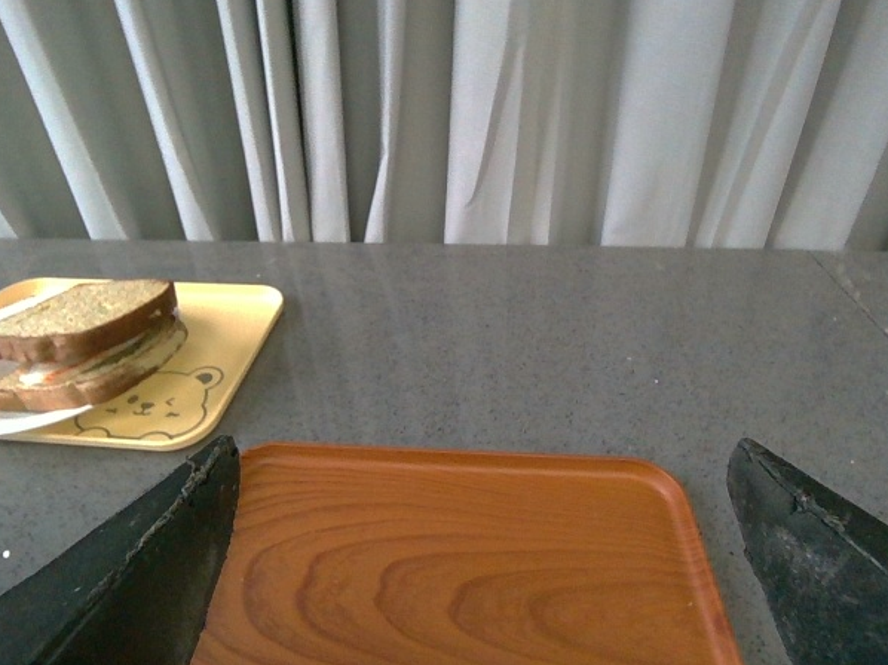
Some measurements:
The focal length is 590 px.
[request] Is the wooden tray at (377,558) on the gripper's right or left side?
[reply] Left
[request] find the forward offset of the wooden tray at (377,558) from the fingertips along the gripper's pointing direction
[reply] Approximately 157 millimeters
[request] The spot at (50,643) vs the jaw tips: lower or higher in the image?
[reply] Lower
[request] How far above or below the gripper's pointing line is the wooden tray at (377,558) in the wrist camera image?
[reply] Down by 228 millimeters
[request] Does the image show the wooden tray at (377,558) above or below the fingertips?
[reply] Below
